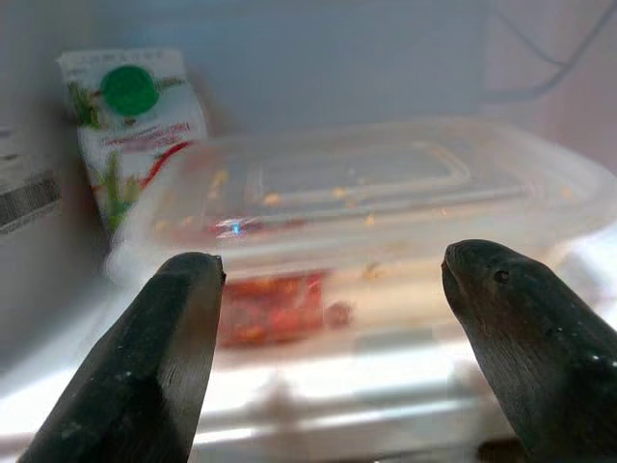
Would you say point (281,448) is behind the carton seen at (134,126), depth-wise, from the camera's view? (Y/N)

N

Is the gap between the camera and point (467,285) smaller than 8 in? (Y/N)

Y

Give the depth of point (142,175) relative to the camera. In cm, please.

21.2

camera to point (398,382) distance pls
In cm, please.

13.3

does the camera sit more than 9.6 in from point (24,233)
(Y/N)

N

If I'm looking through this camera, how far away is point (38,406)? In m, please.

0.129

